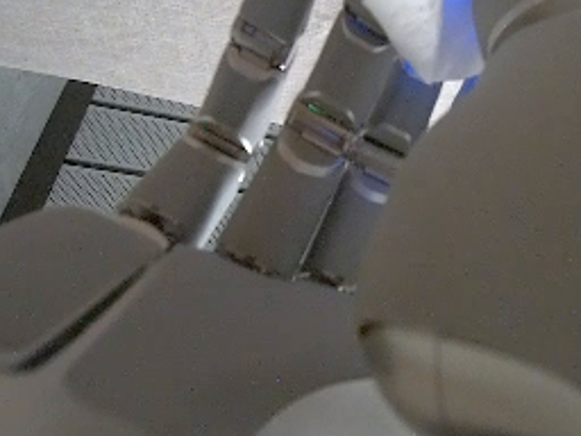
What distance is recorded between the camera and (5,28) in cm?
70.1

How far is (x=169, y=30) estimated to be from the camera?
0.654 meters

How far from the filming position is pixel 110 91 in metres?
1.652

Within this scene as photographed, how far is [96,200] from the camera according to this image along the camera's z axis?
1.499 metres

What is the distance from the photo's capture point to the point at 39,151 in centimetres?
154.1

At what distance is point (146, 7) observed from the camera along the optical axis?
633mm

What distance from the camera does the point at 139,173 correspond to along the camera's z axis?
155.3 centimetres

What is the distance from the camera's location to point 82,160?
5.074 feet

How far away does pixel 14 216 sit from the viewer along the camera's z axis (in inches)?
57.24

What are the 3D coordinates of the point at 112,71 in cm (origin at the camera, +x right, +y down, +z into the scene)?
(-23.1, -18.6, 73.5)
